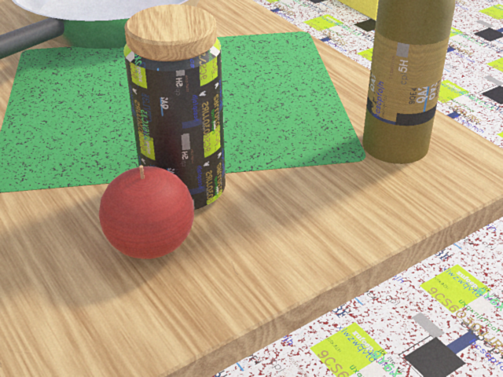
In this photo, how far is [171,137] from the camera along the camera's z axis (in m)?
0.510

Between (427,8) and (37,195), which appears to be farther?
(37,195)

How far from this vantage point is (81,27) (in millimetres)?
754

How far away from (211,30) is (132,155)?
18.0 cm

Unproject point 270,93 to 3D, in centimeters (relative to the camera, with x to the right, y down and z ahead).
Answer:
(2.0, -9.7, 70.8)

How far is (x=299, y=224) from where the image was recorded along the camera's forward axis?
1.804 ft

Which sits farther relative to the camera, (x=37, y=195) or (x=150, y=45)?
(x=37, y=195)

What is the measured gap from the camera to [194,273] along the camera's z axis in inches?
19.97

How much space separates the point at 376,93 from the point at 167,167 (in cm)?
19.0

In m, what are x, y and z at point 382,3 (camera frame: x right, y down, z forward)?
(0.103, -0.145, 0.544)

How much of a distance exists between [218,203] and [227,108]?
146 mm

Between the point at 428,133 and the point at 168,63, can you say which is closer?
the point at 168,63

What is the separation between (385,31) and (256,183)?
0.535ft

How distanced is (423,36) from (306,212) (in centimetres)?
16.5

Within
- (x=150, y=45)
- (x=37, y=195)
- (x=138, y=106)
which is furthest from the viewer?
(x=37, y=195)

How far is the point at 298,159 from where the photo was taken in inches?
24.28

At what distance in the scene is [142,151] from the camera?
1.748 ft

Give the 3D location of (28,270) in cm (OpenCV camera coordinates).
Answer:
(-16.4, 6.0, 51.1)

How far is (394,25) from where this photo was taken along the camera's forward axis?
0.540 metres

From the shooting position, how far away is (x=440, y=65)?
1.848 ft

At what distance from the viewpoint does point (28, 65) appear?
2.483ft

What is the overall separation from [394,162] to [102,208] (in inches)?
10.37

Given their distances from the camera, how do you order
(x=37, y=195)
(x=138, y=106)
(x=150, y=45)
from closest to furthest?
1. (x=150, y=45)
2. (x=138, y=106)
3. (x=37, y=195)
